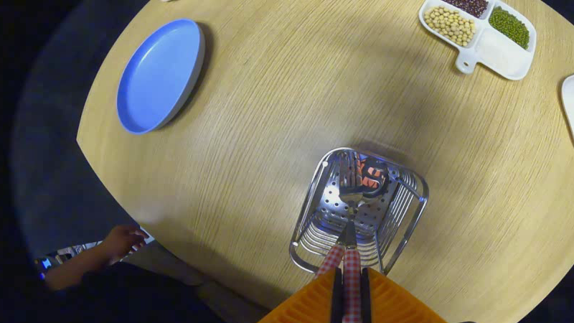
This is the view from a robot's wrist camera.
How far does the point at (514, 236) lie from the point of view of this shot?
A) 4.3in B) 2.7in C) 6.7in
C
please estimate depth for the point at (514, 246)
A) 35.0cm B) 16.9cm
B
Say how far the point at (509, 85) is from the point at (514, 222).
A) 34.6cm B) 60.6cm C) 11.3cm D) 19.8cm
D
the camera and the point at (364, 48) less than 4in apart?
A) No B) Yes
A
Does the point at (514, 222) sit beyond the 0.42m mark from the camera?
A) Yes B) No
B
